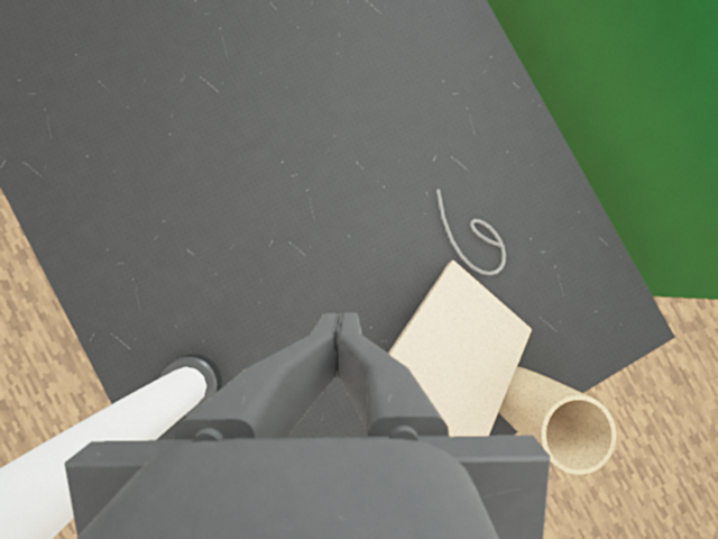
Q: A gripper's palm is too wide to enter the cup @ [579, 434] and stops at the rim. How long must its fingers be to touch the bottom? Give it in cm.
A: 12.2
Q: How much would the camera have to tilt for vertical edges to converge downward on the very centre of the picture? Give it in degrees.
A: 4
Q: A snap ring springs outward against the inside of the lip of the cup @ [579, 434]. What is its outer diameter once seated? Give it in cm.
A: 8.2
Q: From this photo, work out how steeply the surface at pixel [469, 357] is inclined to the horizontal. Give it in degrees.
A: 23
